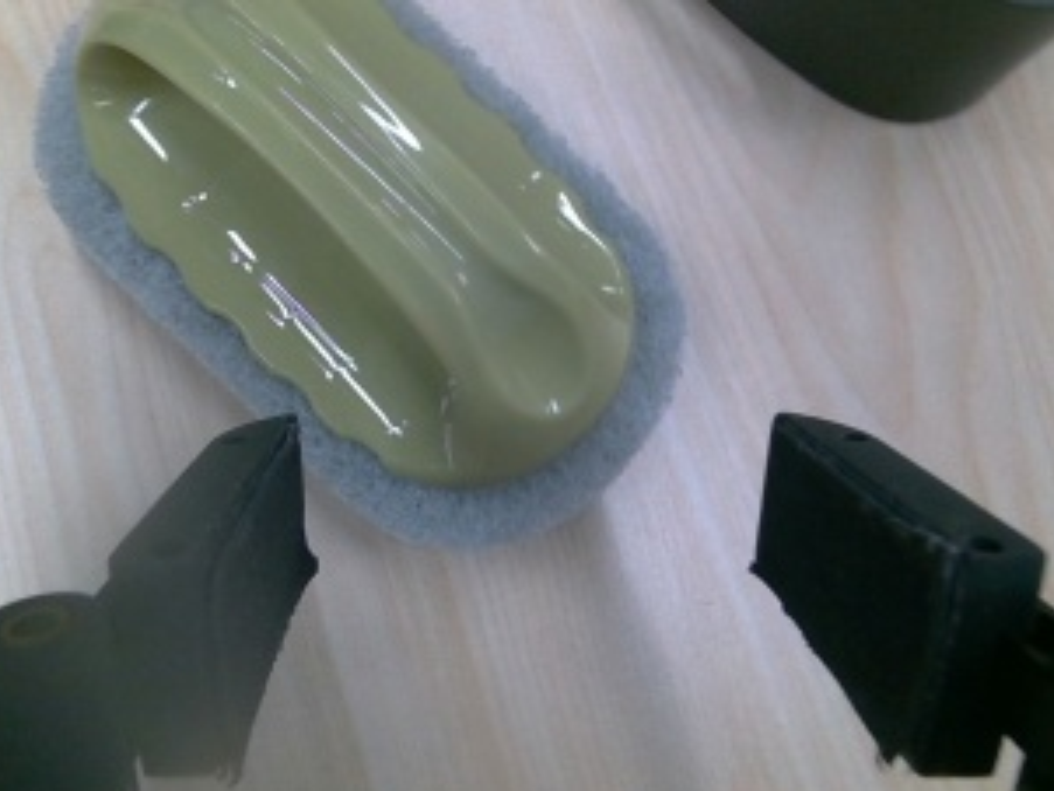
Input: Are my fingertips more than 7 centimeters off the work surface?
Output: No.
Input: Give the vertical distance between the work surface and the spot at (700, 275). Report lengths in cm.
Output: About 0.0 centimeters.
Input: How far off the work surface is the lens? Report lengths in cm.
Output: About 16.3 centimeters.
